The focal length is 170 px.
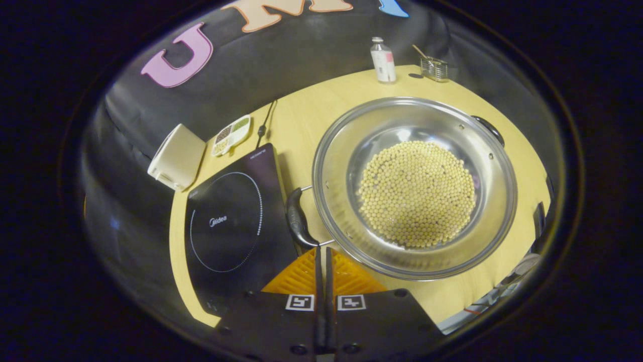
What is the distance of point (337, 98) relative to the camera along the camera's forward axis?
1.261 feet

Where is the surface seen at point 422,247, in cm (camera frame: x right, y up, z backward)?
(13.1, -9.3, -16.7)

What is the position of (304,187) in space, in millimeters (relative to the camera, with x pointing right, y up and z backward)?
(-30, -5, -266)

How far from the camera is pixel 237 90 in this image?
39.6 centimetres

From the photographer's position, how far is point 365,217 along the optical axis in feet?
0.69

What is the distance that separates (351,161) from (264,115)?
0.38 metres

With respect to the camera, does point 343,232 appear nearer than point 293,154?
Yes

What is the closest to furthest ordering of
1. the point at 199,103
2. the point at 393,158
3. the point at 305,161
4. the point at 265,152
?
the point at 393,158, the point at 265,152, the point at 305,161, the point at 199,103

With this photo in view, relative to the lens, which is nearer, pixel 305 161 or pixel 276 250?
pixel 276 250

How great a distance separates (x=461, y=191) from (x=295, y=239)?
0.836 feet

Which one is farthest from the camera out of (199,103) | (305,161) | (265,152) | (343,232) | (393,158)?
(199,103)

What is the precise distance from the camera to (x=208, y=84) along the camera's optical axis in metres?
0.33

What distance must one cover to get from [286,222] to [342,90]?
435 millimetres

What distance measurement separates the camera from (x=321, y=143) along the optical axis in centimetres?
20.8

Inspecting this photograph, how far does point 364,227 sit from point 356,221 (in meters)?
0.01

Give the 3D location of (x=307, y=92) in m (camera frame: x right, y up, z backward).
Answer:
(-0.050, 0.343, -0.449)

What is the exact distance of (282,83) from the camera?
0.43m

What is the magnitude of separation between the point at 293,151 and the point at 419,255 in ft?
1.00

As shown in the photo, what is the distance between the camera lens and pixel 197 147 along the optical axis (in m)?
0.43

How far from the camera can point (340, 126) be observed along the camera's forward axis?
207mm

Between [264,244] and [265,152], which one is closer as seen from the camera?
[264,244]

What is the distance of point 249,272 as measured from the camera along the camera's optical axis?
16.9cm

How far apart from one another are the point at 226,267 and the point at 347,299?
8.16 inches
